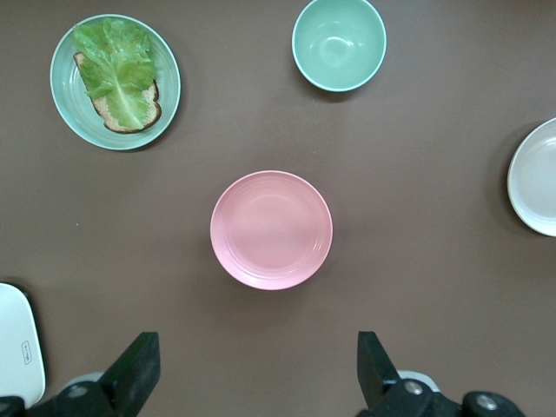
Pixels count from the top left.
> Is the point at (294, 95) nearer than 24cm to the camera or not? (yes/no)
no
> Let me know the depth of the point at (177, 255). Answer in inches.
approximately 22.7in
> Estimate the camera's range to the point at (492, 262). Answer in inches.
approximately 22.6in
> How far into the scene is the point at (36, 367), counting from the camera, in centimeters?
approximately 58.0cm
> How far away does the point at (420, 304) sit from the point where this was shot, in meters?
approximately 0.586m
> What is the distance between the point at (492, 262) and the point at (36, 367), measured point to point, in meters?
approximately 0.810m
